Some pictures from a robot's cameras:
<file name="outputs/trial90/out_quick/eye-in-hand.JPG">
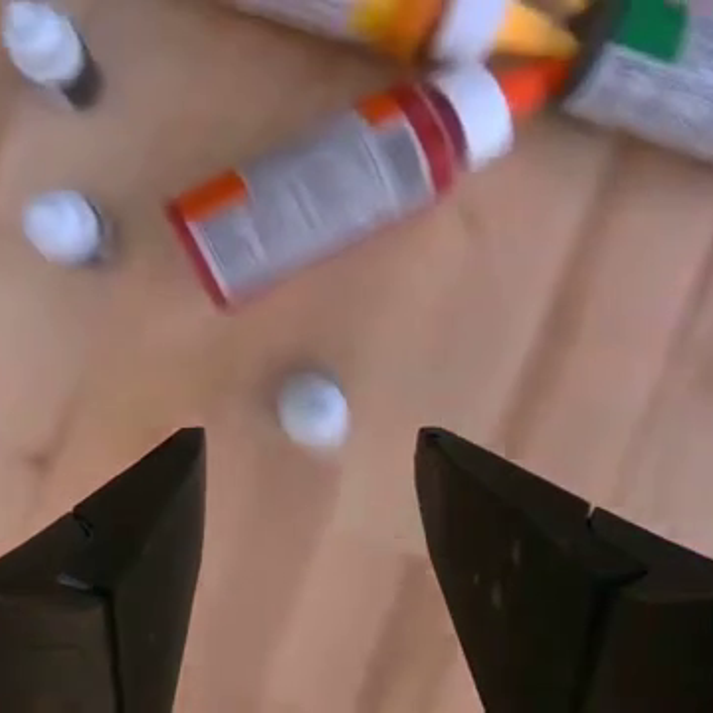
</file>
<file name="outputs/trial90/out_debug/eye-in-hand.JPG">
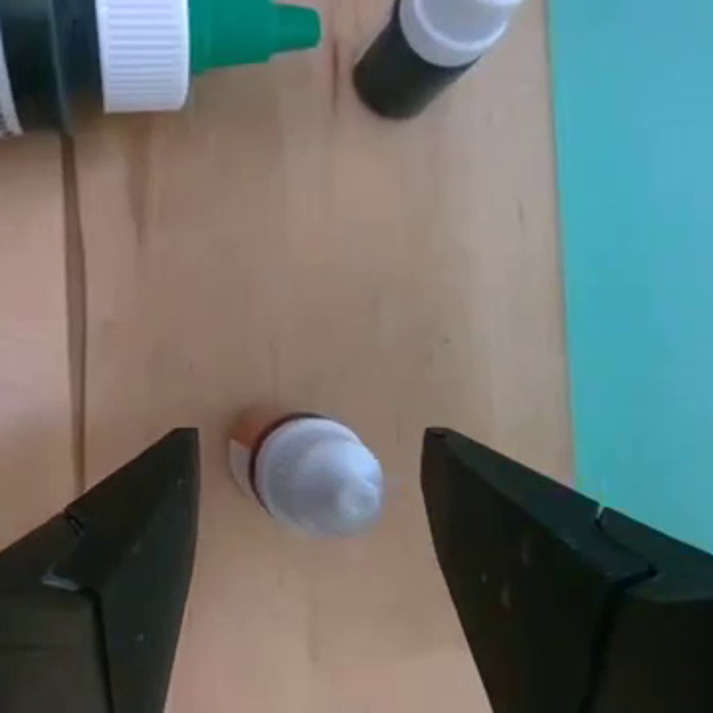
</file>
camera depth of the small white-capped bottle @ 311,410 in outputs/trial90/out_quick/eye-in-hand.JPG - 201mm.
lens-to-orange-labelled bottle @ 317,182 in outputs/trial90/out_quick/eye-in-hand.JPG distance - 165mm.
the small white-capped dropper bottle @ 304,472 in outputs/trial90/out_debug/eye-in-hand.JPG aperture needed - 20mm.
